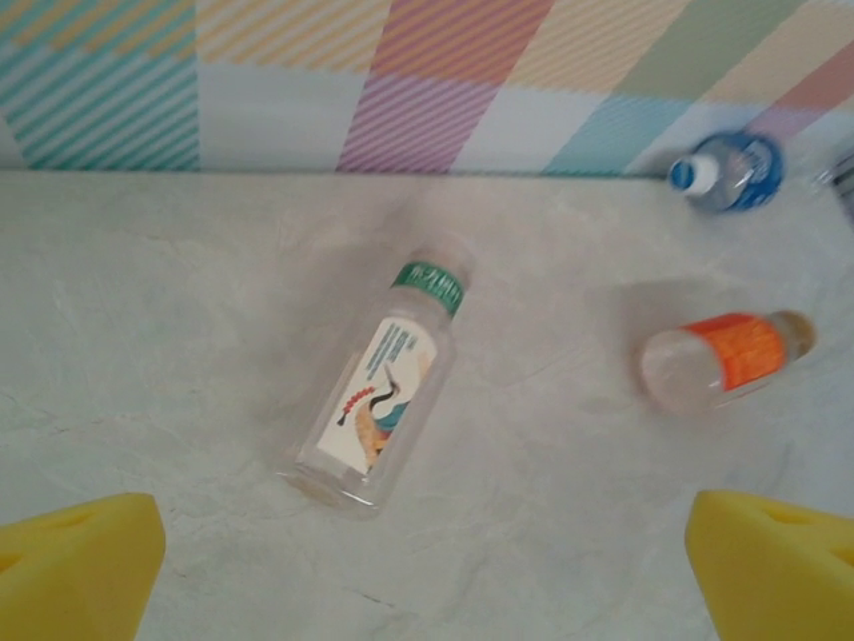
Along the gripper's pointing direction, the green lime label at [424, 277] lies ahead of the fingertips by 21 centimeters.
